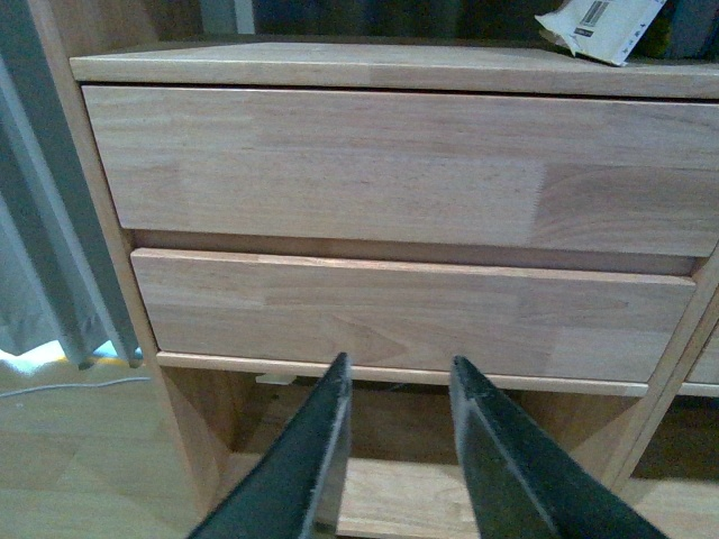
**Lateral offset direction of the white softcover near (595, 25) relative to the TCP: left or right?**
Right, I think.

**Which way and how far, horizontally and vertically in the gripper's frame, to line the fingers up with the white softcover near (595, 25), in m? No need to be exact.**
The gripper should go 0.19 m to the right and 0.07 m up.

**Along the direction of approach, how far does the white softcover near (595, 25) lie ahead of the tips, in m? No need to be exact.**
0.36 m in the pointing direction.

